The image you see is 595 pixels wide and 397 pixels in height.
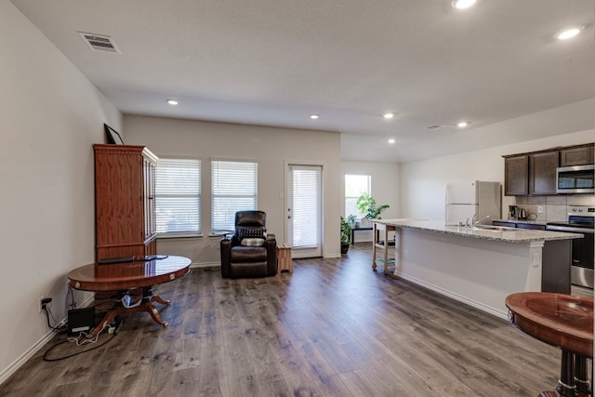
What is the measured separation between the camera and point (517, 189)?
542 centimetres

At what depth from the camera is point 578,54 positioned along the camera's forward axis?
276 cm

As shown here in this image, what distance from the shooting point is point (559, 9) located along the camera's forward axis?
2.11m

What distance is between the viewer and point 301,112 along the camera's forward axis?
15.3ft

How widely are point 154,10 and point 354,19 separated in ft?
5.07

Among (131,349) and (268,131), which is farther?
(268,131)

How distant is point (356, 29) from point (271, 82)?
53.7 inches

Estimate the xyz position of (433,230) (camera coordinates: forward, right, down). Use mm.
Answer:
(3738, 1782, 414)

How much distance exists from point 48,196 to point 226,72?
6.96 feet

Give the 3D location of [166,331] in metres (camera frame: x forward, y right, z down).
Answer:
(2.81, -1.29, 1.31)

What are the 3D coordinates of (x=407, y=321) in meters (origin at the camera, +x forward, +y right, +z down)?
(3.03, 1.17, 1.30)

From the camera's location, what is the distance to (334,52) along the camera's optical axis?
279cm

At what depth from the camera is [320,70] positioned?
3.17 meters

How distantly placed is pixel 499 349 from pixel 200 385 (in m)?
2.47

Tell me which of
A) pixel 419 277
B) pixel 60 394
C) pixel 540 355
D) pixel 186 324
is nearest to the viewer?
pixel 60 394

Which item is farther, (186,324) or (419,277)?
(419,277)

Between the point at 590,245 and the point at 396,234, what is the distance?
2.67 m

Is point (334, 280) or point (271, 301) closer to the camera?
point (271, 301)

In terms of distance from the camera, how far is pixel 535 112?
4.59 metres

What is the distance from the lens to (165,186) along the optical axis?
5.18 m

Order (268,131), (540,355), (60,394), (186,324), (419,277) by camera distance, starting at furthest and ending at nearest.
(268,131) > (419,277) > (186,324) > (540,355) > (60,394)

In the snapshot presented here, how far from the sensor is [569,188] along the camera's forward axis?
4613mm

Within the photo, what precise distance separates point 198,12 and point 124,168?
89.9 inches
